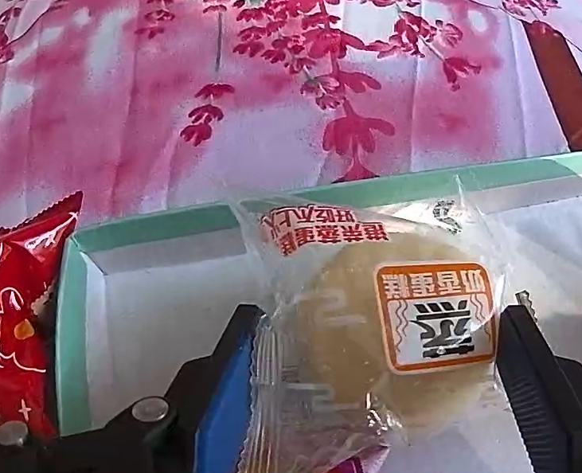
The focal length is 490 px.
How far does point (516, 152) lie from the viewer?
0.653ft

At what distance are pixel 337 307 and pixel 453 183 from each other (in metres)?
0.075

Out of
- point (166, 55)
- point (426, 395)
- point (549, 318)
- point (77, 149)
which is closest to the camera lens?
point (426, 395)

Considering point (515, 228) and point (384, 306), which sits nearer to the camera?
point (384, 306)

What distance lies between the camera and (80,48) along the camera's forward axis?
215 mm

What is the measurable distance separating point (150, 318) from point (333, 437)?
82mm

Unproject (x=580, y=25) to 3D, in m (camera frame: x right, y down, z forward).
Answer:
(0.173, -0.128, 0.239)

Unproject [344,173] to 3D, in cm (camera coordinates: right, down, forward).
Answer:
(2.1, -2.5, 19.1)

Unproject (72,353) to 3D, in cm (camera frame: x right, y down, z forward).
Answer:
(-6.7, 3.6, 13.4)

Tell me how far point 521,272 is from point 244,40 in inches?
6.35

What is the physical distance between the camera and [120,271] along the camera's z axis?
0.167 metres

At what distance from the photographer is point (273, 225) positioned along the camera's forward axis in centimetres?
11.9

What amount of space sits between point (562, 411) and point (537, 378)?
0.036 feet

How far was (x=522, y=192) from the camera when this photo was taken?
17.5 centimetres

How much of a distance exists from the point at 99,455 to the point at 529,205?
0.583ft

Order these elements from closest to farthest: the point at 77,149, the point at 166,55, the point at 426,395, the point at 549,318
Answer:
the point at 426,395 → the point at 549,318 → the point at 77,149 → the point at 166,55

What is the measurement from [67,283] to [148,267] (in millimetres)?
35

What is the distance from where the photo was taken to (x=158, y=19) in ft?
0.733

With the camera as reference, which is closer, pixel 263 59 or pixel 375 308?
pixel 375 308

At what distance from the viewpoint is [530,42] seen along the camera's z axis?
22.7 centimetres

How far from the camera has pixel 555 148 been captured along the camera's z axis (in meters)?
0.201

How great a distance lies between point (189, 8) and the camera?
0.747ft

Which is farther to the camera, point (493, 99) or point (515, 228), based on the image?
point (493, 99)
